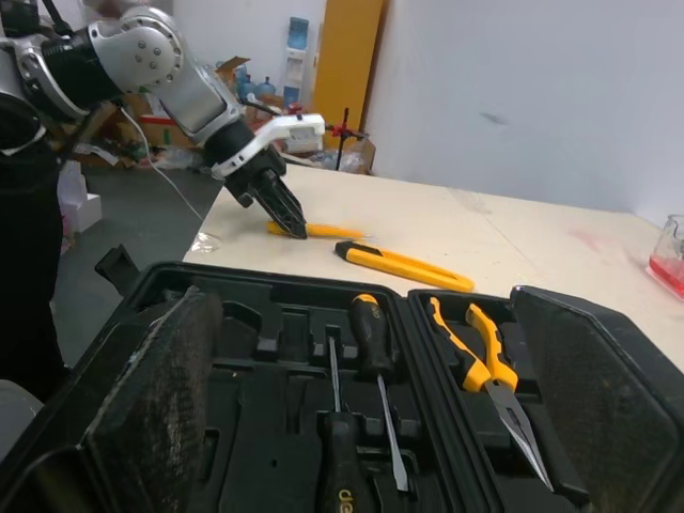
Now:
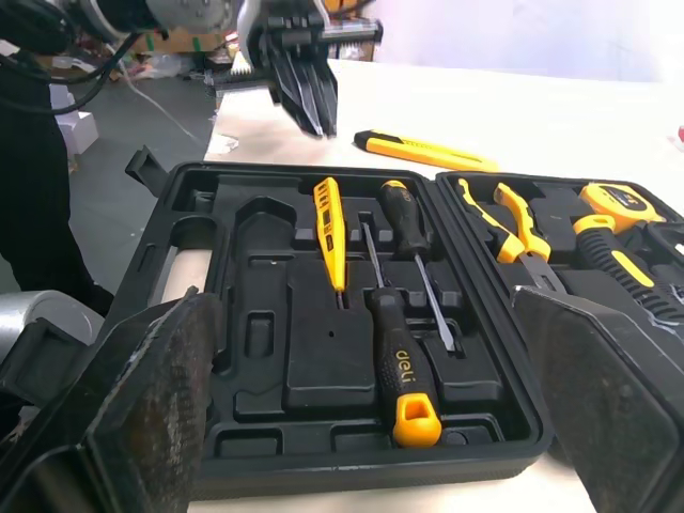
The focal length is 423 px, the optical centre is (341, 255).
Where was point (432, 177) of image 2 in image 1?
[404, 294]
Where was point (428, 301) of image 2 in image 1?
[385, 430]
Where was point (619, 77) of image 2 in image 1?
[594, 204]
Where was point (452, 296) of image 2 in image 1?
[411, 425]
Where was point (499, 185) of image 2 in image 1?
[471, 306]
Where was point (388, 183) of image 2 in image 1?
[360, 297]
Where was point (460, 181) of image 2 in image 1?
[431, 299]
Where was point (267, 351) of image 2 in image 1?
[204, 477]
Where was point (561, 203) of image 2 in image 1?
hidden
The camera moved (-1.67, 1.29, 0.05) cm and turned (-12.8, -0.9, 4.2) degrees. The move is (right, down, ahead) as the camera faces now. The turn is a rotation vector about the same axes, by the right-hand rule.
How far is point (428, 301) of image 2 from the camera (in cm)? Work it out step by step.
Same point in image 1: (385, 430)
Lens distortion: small
Without the rotation = (385, 430) rotated by (12.8, 0.9, -4.2) degrees = (397, 324)
Shift in x = 397 - 428 = -31 px
Pixels from centre = 397 - 341 = 56 px
Depth = (focal length * move right - pixels from centre * move ahead) / shift = (423 * (-1.67) - 56 * 0.05) / (-31) = (-706.41 - 2.8) / (-31) = -709.21 / (-31) = 22.9 cm
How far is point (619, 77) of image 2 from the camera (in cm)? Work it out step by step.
Same point in image 1: (594, 204)
Lens distortion: small
Without the rotation = (594, 204) rotated by (12.8, 0.9, -4.2) degrees = (610, 82)
Shift in x = 610 - 619 = -9 px, too small to triangulate
Depth by eye ≈ 87.5 cm
